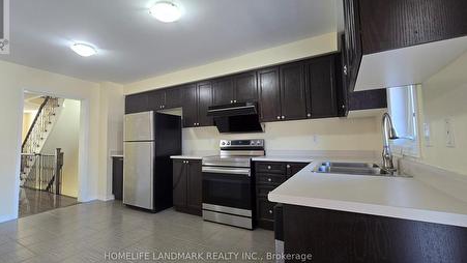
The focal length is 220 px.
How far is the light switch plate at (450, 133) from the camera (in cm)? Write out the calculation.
Edge pixels: (448, 118), (450, 147)
Real span: about 12.9 cm
Span in pixels = sqrt((450 - 448)^2 + (147 - 118)^2) = 29 px
Distance from the camera = focal length * real span / span in pixels = 220 * 12.9 / 29 = 97.9 cm
